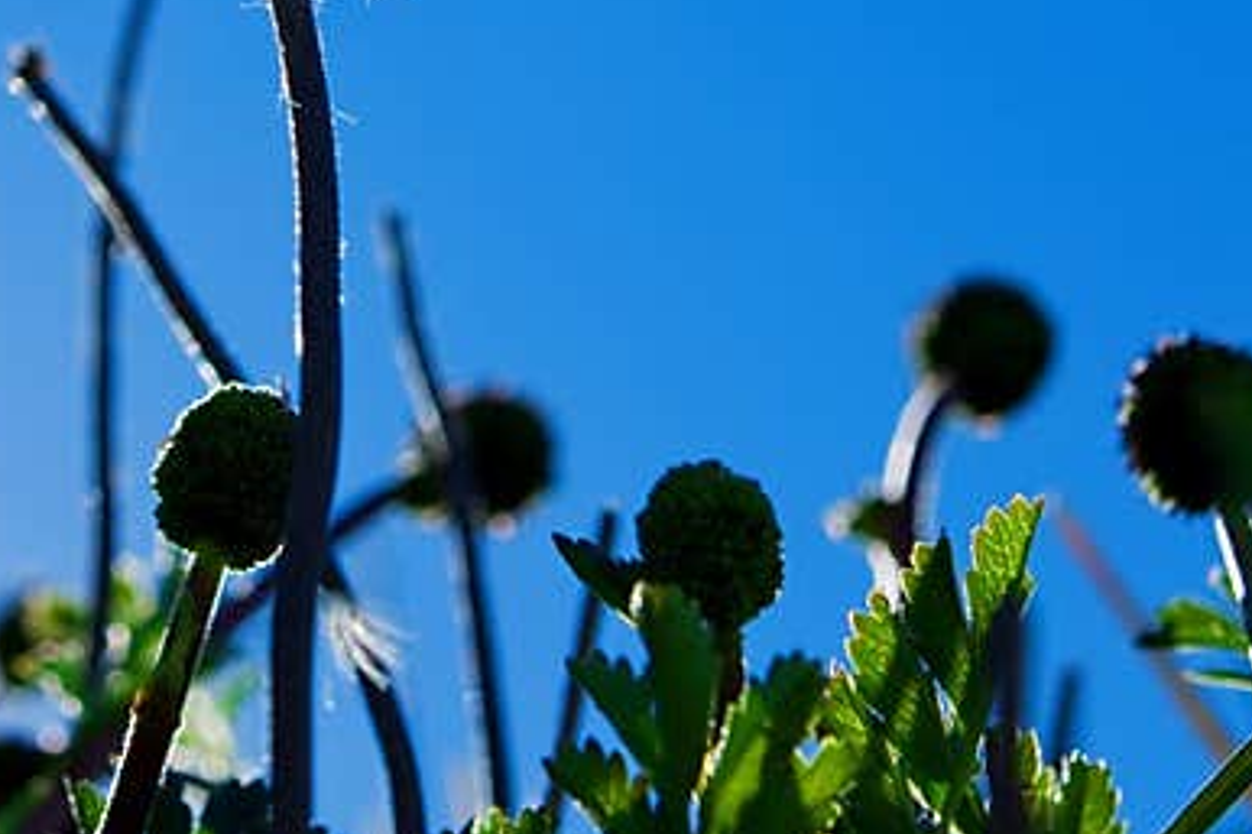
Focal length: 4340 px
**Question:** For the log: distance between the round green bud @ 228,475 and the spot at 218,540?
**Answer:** 0.004 m

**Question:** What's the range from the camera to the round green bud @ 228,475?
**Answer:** It's about 0.287 m away.

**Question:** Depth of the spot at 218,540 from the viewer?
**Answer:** Looks like 0.287 m.

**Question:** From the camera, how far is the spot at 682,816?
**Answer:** Its depth is about 0.277 m.

